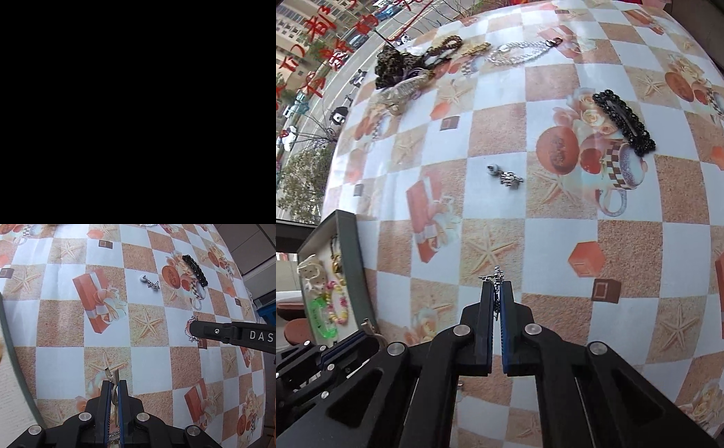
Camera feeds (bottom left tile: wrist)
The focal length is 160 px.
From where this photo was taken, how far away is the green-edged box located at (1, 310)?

Somewhere near 14.3 cm.

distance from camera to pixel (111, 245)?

The depth is 26.0 cm.

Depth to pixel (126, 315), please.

23.3 cm from the camera.

